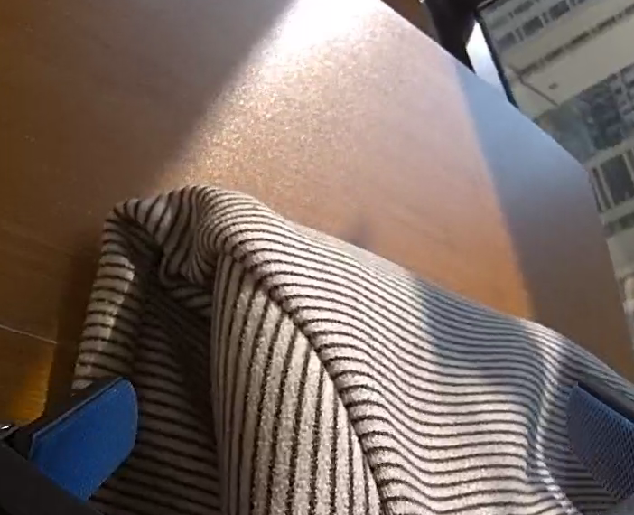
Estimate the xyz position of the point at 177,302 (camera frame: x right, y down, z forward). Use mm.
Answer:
(-36, 12, 171)

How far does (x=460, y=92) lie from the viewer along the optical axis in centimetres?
43.4

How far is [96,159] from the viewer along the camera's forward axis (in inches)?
8.26

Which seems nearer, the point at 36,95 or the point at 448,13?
the point at 36,95

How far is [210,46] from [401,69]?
0.151 metres

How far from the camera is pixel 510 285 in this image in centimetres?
38.1

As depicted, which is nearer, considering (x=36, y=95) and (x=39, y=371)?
(x=39, y=371)

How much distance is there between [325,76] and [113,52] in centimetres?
12.4

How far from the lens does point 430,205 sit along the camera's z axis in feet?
1.144

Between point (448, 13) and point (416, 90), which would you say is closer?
point (416, 90)

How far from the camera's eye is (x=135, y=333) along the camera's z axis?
16.8 cm

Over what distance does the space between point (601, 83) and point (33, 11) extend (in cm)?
118.0

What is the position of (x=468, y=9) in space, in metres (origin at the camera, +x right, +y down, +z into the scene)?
(0.320, -0.527, 1.349)

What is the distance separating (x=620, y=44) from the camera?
3.767ft

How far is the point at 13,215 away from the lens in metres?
0.181

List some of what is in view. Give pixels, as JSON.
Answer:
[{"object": "black-and-white striped garment", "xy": [347, 373]}]

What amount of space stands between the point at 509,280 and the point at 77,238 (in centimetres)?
26.5

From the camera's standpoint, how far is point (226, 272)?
0.158m
